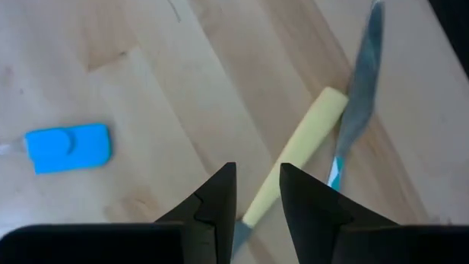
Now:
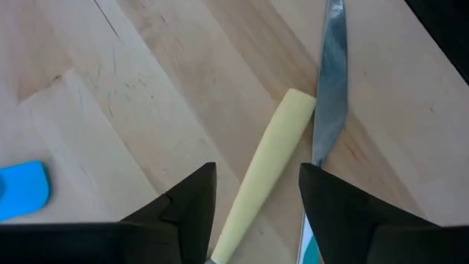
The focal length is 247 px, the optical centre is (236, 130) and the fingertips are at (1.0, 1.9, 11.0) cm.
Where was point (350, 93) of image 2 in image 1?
[376, 96]
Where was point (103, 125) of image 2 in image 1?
[160, 99]
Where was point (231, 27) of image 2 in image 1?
[281, 26]
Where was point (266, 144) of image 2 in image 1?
[299, 135]
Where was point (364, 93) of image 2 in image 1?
[388, 97]
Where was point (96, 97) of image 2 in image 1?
[155, 73]
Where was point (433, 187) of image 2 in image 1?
[435, 183]
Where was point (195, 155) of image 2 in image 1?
[237, 133]
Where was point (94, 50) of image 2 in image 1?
[158, 33]
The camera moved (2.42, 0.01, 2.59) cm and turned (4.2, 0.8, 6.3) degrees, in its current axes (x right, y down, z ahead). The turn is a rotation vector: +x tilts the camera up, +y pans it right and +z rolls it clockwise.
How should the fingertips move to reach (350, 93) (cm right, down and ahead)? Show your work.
Match in image 1: (376, 96)
Lens distortion: small
Corrected for the turn = (376, 96) rotated by (-4.2, -0.8, -6.3) degrees = (367, 100)
Parallax in x = 367 − 350 = 17 px
Pixels from centre = 367 − 236 = 131 px
Depth = (focal length × move right − pixels from centre × move ahead) ÷ parallax = (247 × 2.42 − 131 × 2.59) ÷ 17 = (597.74 − 339.29) ÷ 17 = 258.45 ÷ 17 = 15.2 cm
Right of the camera = (x − centre x) × depth ÷ focal length = (350 − 236) × 15.2 ÷ 247 = 7.0 cm
Down from the camera = (y − centre y) × depth ÷ focal length = (93 − 130) × 15.2 ÷ 247 = -2.3 cm
From the fingertips = (right, down, depth) − fingertips = (7.0, -2.3, 15.2) − (1.0, 1.9, 11.0) = (6.0, -4.2, 4.2) cm
Between the fingers? no
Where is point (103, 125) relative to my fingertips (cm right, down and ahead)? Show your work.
Match in image 1: (160, 99)
Lens distortion: small
Corrected for the turn = (160, 99) rotated by (-4.2, -0.8, -6.3) degrees = (155, 126)
Parallax in x = 155 − 103 = 52 px
Pixels from centre = 155 − 236 = -81 px
Depth = (focal length × move right − pixels from centre × move ahead) ÷ parallax = (247 × 2.42 − (-81) × 2.59) ÷ 52 = (597.74 − (-209.79)) ÷ 52 = 807.53 ÷ 52 = 15.5 cm
Right of the camera = (x − centre x) × depth ÷ focal length = (103 − 236) × 15.5 ÷ 247 = -8.3 cm
Down from the camera = (y − centre y) × depth ÷ focal length = (125 − 130) × 15.5 ÷ 247 = -0.3 cm
From the fingertips = (right, down, depth) − fingertips = (-8.3, -0.3, 15.5) − (1.0, 1.9, 11.0) = (-9.3, -2.2, 4.5) cm
Between the fingers? no
